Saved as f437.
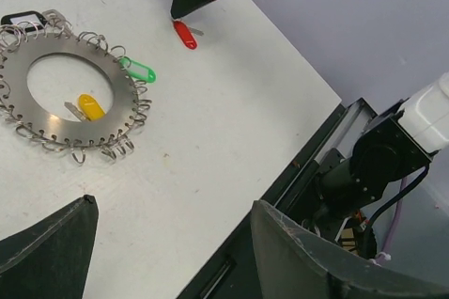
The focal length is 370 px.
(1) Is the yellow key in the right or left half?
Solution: left
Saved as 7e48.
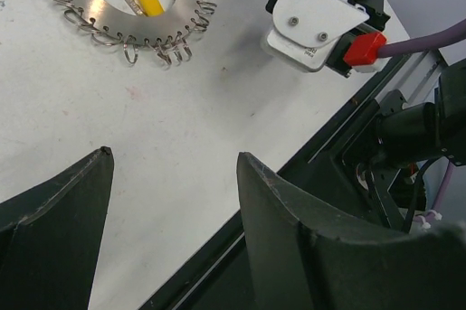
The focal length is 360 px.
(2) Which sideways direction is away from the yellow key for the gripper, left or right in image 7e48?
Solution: right
